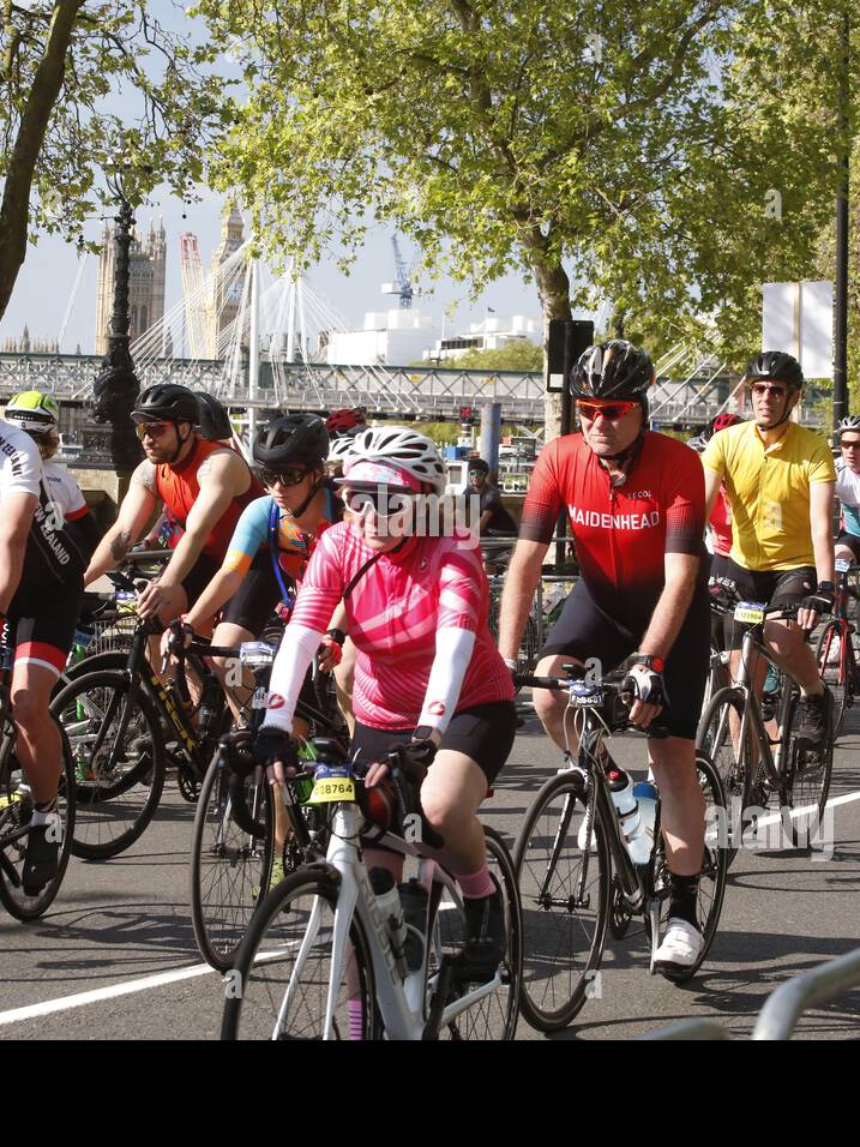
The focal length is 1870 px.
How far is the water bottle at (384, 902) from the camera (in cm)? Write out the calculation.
Endpoints: (376, 866), (400, 948)
Actual size ≈ 20.8 cm
Size in pixels = √((400 − 376)² + (948 − 866)²) = 85 px
Distance from the camera = focal length × actual size ÷ size in pixels = 1870 × 20.8 ÷ 85 = 457.6 cm
